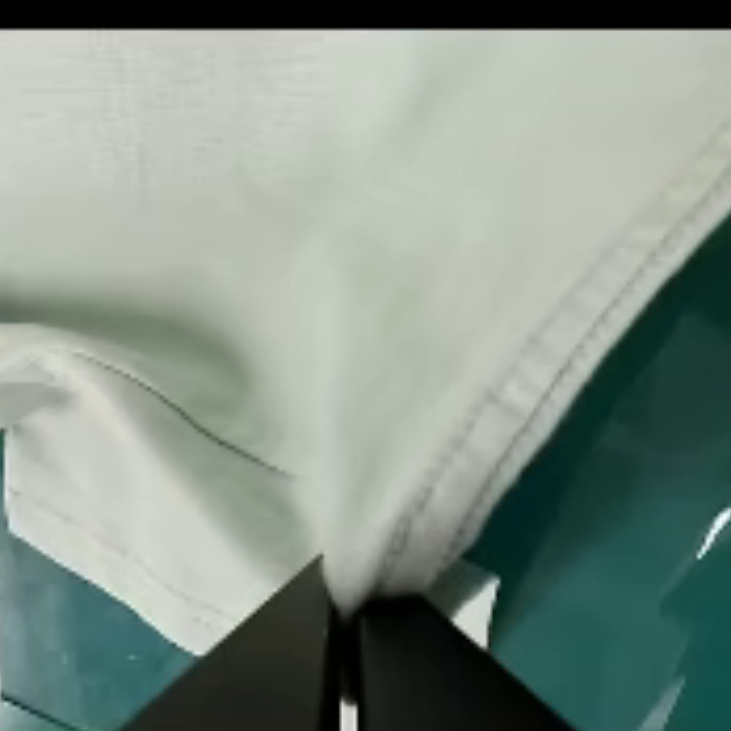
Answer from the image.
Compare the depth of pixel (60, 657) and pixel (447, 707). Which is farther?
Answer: pixel (60, 657)
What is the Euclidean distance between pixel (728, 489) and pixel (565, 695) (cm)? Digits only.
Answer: 8.5
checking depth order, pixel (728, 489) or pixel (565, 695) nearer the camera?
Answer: pixel (728, 489)
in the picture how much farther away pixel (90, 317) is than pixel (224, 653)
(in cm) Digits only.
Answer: 18.7
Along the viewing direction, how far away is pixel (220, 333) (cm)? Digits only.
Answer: 29.1
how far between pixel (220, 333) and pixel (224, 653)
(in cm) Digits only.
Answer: 17.8
